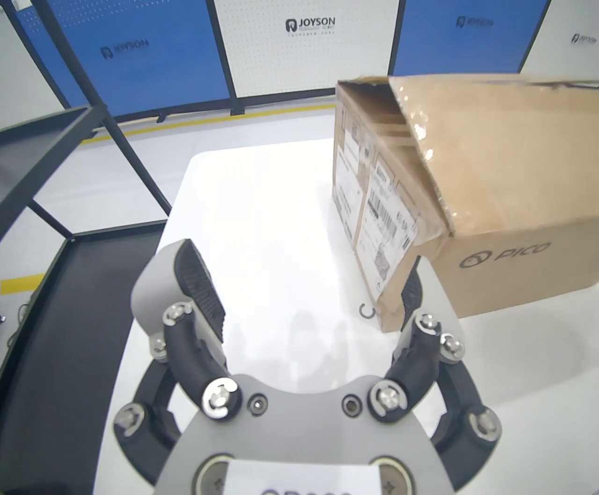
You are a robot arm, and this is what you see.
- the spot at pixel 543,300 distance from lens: 0.8 ft
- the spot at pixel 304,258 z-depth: 1.0 ft
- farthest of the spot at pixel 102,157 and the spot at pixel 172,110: the spot at pixel 172,110
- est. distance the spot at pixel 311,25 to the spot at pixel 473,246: 7.8 ft
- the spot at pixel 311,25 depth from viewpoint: 5.6 ft
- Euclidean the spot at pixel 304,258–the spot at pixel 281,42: 7.4 ft
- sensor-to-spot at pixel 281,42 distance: 5.8 ft
